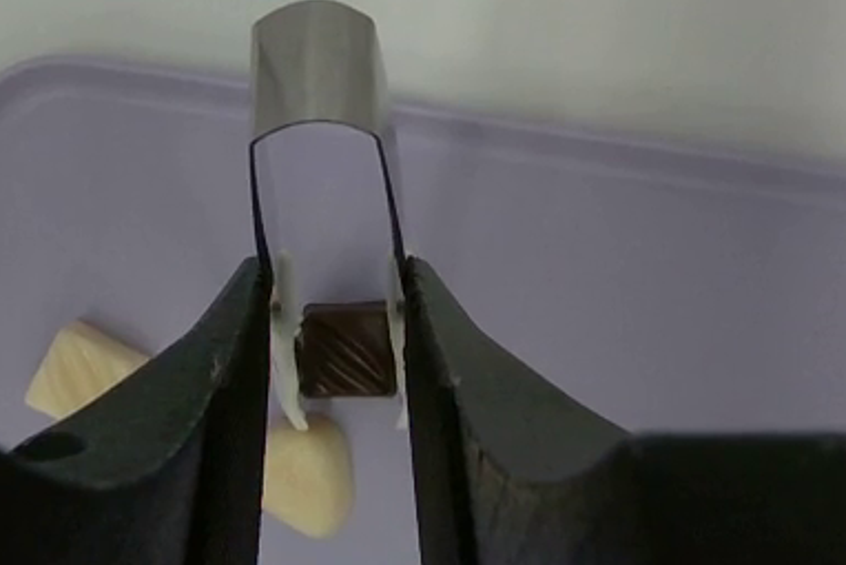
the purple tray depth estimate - 248 mm.
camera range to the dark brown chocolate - 143 mm.
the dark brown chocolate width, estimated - 15 mm.
